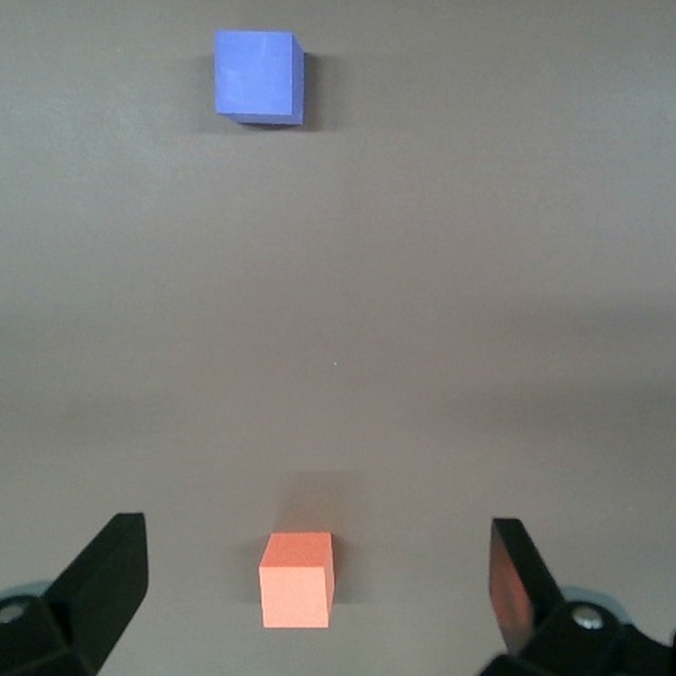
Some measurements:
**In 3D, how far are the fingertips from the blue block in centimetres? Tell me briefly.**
Estimated at 37.9 centimeters.

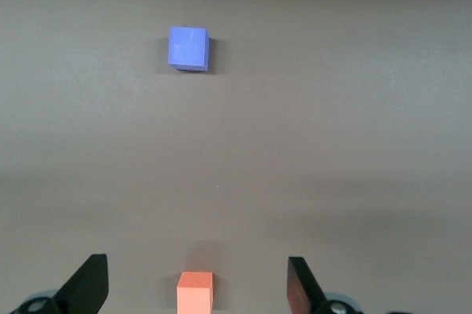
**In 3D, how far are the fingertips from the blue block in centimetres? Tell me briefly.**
Estimated at 40.8 centimeters.

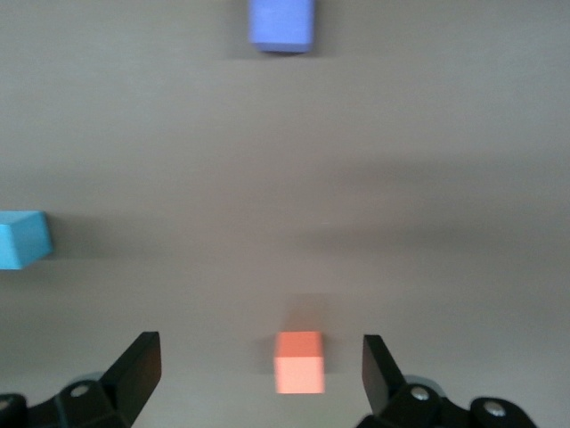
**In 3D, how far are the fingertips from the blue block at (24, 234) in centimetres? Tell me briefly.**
Estimated at 43.6 centimeters.

